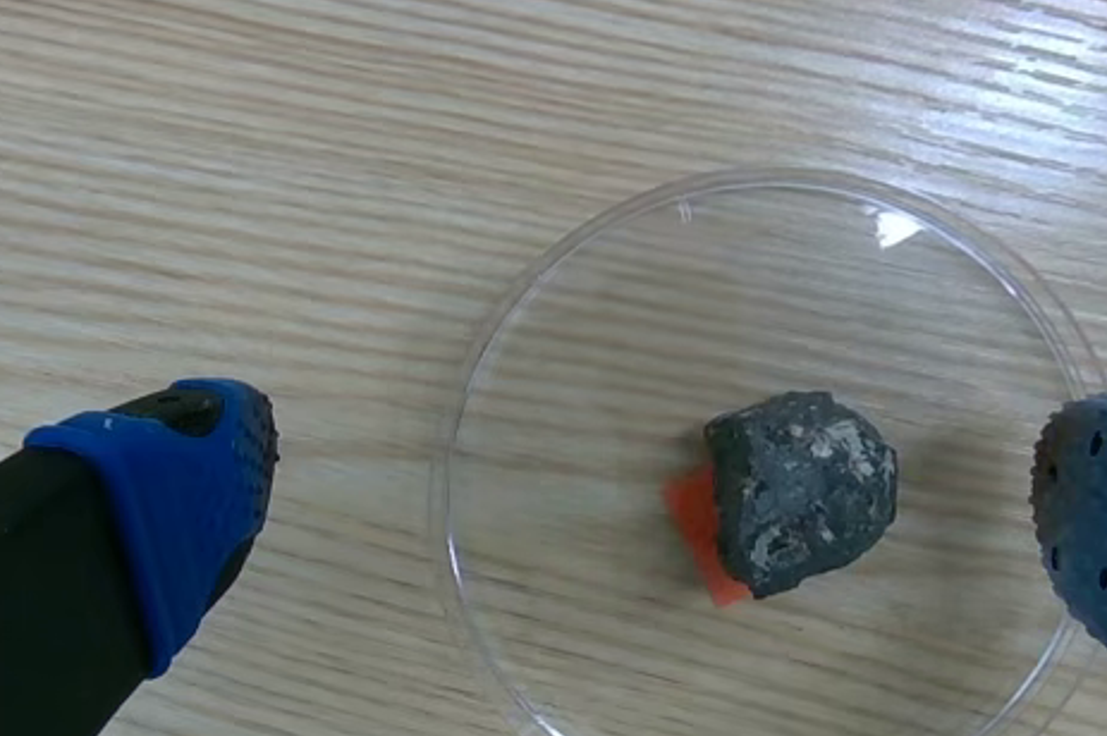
Q: Is the measured width of the grey speckled mineral below 4 cm?
A: Yes.
Q: The location of the grey speckled mineral located at 804,469: how do I move the petri dish located at 845,703 there, using the camera's left/right, up/down and forward/back? Report lengths in cm. Use signs: + is left and down and forward.
A: (+1.2, -3.5, -2.1)
